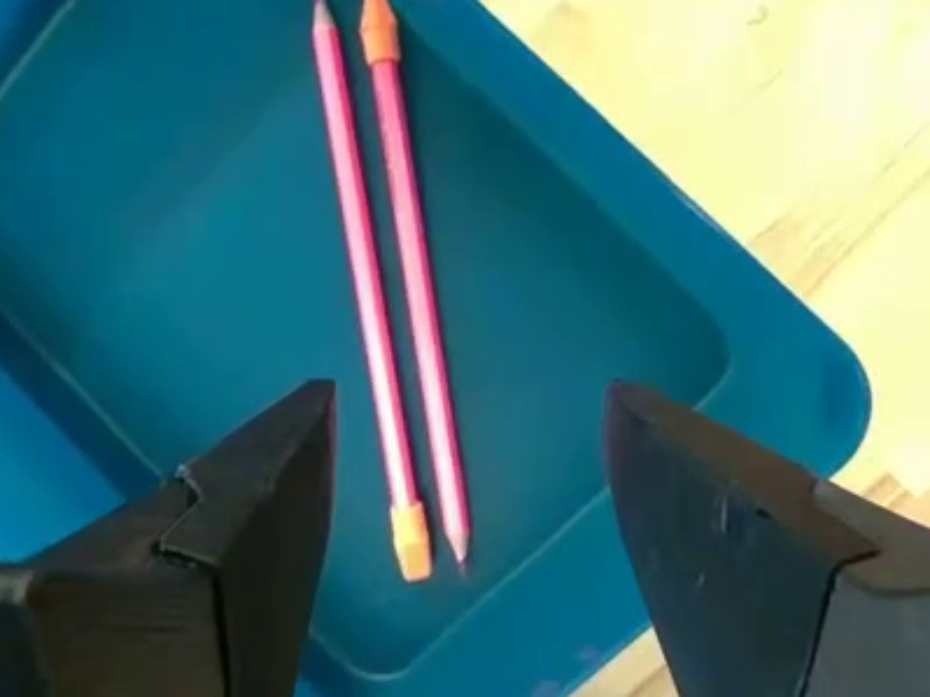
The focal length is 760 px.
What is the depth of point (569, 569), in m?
0.229
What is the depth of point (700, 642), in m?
0.080
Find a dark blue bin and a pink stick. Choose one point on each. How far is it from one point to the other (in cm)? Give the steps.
Dark blue bin: at (19, 213), depth ~ 26.0 cm
Pink stick: at (325, 33), depth ~ 23.3 cm
Difference across the image ~ 12.1 cm
Depth difference = 26.0 - 23.3 = 2.7 cm
Distance = sqrt(difference across the image**2 + depth difference**2) = sqrt(12.1**2 + 2.7**2) = 12.4 cm
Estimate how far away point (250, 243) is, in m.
0.248
